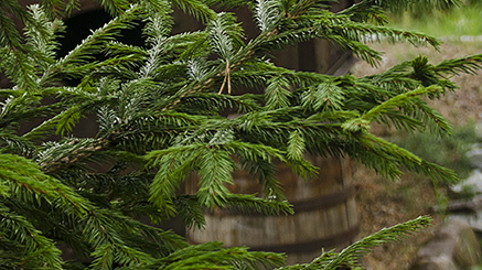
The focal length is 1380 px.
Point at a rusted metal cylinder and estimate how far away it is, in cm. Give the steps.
Pixel: (304, 222)
Opposite edges: (189, 237), (355, 200)
Span in pixels = √((355 − 189)² + (237 − 200)²) = 170 px
Actual span ≈ 60.8 cm
Depth = focal length × actual span / span in pixels = 1380 × 60.8 / 170 = 493.6 cm
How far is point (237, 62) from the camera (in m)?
3.086
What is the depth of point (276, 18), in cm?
311.7
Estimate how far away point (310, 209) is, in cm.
488.8
